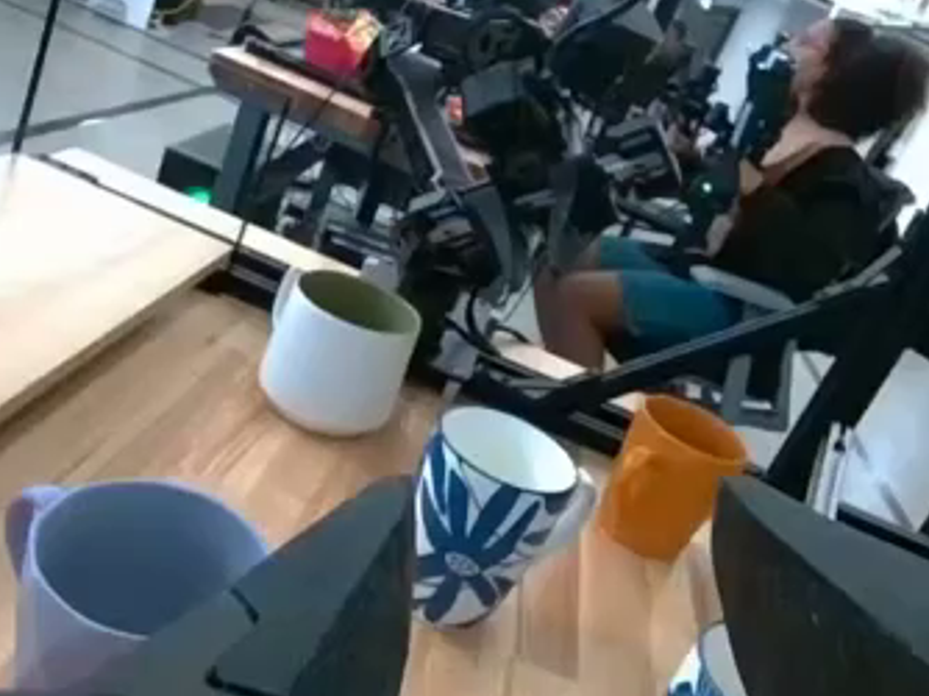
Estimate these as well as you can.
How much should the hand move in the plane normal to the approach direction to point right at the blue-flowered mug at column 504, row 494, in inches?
Left 0.3 inches, down 6.1 inches.
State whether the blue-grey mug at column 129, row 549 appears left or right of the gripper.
Left.
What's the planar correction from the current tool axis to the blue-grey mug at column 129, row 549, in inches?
Left 6.3 inches, down 5.6 inches.
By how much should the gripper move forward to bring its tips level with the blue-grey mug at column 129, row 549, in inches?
8.7 inches.
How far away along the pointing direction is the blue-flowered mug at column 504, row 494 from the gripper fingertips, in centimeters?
29.3 centimeters.
